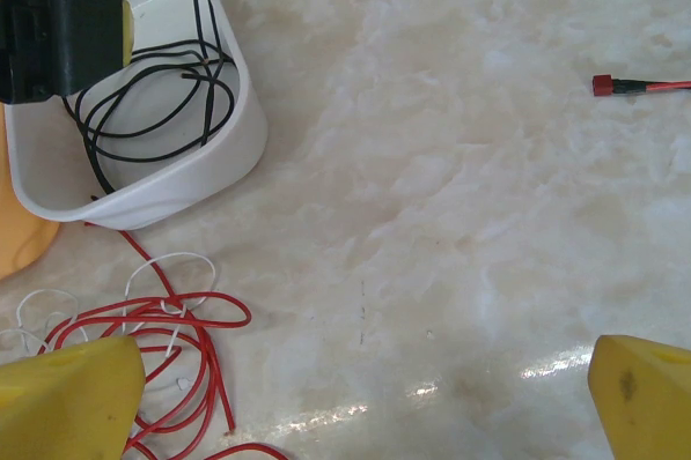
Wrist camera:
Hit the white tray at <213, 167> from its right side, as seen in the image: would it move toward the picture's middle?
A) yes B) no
B

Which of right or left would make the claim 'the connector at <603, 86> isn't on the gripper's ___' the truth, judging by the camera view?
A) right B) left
B

